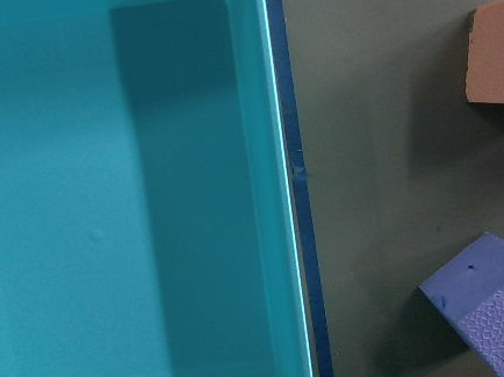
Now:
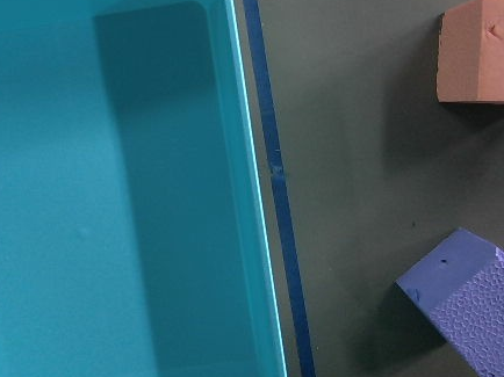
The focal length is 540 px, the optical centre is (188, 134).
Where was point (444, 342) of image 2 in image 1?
[467, 351]
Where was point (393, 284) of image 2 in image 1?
[416, 290]
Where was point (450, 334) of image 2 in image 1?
[478, 344]
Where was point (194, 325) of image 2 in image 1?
[210, 329]
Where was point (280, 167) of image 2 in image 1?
[302, 168]
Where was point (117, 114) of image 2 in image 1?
[133, 111]
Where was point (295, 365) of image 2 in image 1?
[313, 372]
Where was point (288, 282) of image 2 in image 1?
[308, 286]
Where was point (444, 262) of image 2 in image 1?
[471, 268]
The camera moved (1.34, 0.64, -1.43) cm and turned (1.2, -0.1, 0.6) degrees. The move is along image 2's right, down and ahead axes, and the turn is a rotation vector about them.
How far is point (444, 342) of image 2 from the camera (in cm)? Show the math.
Match in image 1: (467, 351)
Lens distortion: small
With the camera's turn undone = (467, 351) rotated by (-1.2, 0.1, -0.6) degrees = (473, 361)
Shift in x = 473 − 444 = 29 px
Pixels from centre = 473 − 188 = 285 px
Depth = (focal length × move right − pixels from centre × move ahead) / shift = (540 × 1.34 − 285 × (-1.43)) / 29 = (723.6 − (-407.55)) / 29 = 1131.15 / 29 = 39.0 cm
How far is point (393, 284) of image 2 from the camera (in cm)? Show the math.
Match in image 1: (416, 290)
Lens distortion: small
With the camera's turn undone = (416, 290) rotated by (-1.2, 0.1, -0.6) degrees = (420, 300)
Shift in x = 420 − 393 = 27 px
Pixels from centre = 420 − 188 = 232 px
Depth = (focal length × move right − pixels from centre × move ahead) / shift = (540 × 1.34 − 232 × (-1.43)) / 27 = (723.6 − (-331.76)) / 27 = 1055.36 / 27 = 39.1 cm
